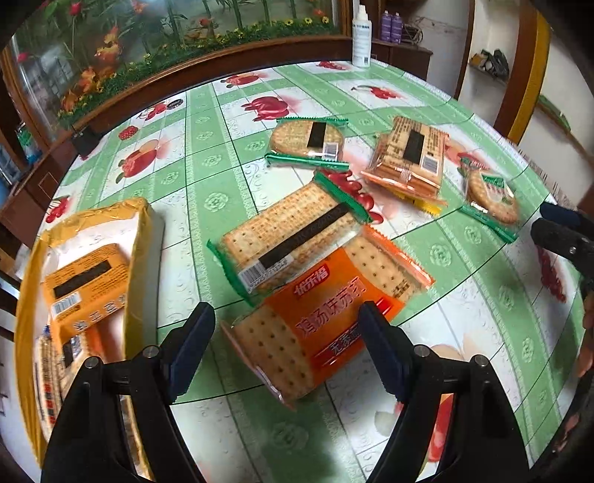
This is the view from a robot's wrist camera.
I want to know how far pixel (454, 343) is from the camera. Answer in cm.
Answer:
The depth is 11.3 centimetres.
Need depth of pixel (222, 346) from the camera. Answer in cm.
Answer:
Roughly 13.2 centimetres from the viewpoint.
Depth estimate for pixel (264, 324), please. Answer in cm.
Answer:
Roughly 12.0 centimetres.
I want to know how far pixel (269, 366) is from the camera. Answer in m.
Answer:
It's 0.108 metres away.
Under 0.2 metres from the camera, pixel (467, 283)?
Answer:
Yes.
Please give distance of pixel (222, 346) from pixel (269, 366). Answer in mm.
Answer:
Roughly 40 millimetres in a straight line.
